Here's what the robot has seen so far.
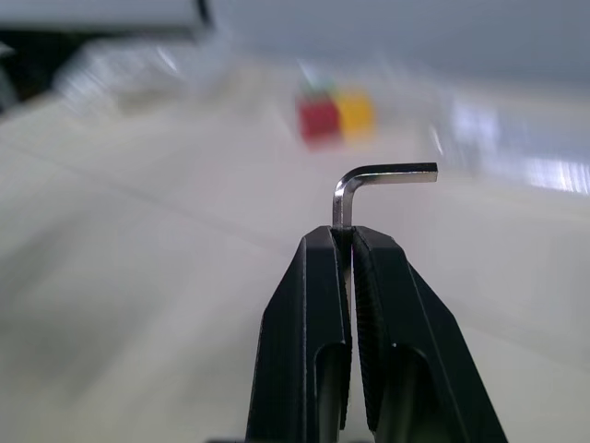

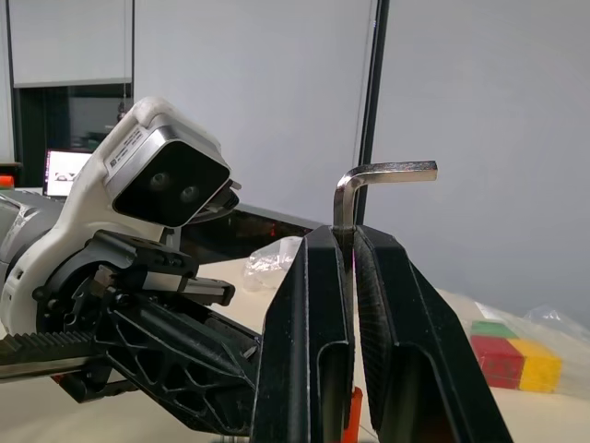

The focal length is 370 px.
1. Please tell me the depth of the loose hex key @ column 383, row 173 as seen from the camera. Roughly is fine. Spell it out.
Nine centimetres.
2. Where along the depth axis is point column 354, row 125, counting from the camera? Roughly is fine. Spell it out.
Ninety-six centimetres.
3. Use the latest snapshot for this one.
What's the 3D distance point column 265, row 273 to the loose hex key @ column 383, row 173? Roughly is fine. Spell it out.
Fifty-three centimetres.
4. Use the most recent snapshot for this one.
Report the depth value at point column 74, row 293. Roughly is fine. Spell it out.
Thirteen centimetres.
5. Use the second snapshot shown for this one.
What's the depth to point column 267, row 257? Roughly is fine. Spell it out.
Sixty-four centimetres.
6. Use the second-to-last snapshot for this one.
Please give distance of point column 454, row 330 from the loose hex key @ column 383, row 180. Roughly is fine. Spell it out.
Four centimetres.
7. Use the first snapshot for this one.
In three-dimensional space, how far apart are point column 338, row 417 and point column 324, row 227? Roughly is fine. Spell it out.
Four centimetres.
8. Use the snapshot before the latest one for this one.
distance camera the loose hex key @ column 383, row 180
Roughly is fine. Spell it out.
Nine centimetres.
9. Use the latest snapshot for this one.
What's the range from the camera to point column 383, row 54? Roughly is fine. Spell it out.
Ninety centimetres.
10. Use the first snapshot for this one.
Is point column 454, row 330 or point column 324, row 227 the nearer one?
Point column 454, row 330.
